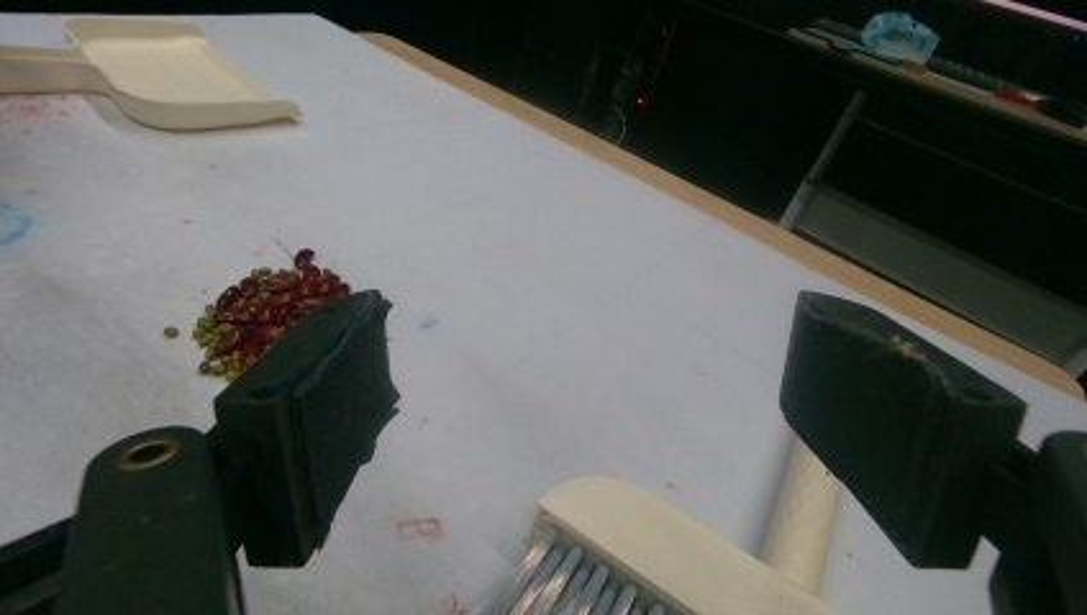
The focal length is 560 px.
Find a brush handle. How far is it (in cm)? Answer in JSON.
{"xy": [806, 511], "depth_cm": 22.7}
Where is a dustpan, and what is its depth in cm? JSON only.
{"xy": [149, 62], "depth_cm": 41.9}
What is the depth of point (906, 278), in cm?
149.6
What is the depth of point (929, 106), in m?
0.910
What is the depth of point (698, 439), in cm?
24.9
